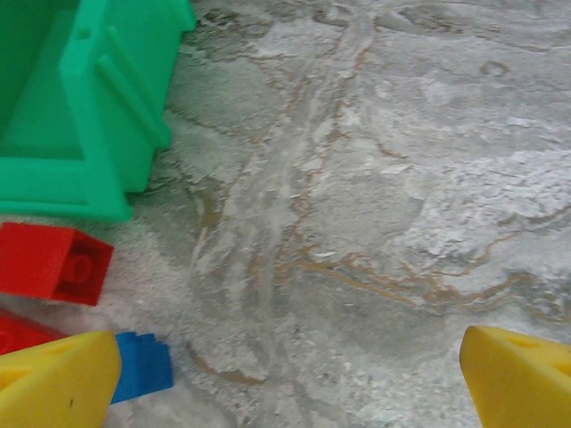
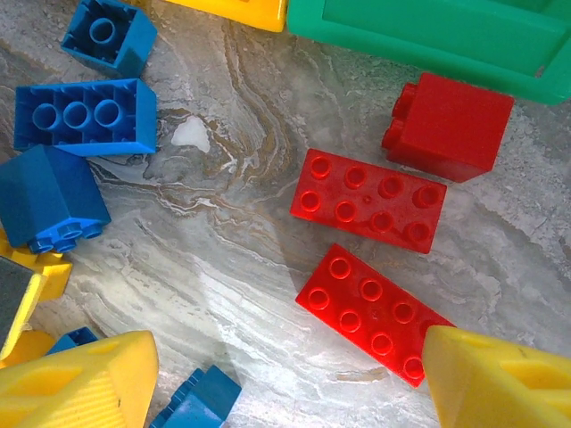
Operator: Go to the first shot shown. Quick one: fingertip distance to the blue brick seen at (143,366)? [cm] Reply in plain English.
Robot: It's 7.6 centimetres.
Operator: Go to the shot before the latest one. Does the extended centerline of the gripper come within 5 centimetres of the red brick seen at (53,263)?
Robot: No
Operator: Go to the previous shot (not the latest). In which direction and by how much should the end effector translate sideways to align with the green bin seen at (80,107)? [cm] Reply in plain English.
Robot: Best guess: 7.9 centimetres to the left.
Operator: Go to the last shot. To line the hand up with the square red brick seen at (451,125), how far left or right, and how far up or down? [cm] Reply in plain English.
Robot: Move the gripper 6.6 centimetres to the right and 4.5 centimetres up.
